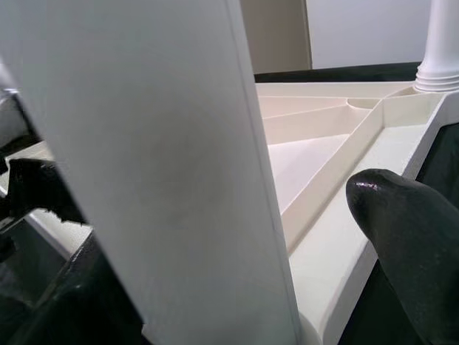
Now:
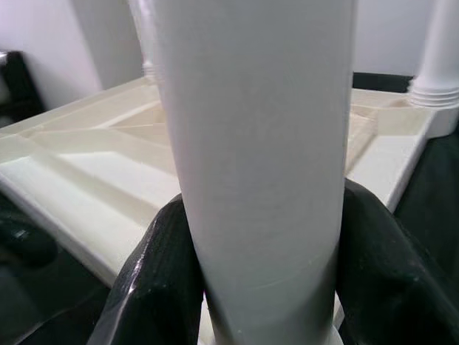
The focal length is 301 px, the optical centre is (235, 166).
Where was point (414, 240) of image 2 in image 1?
on the gripper
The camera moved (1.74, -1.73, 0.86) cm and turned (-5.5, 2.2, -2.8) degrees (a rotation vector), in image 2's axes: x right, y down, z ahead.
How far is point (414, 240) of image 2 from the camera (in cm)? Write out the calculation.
Match in image 1: it moves with the camera, so can't triangulate
Depth ≈ 6.1 cm
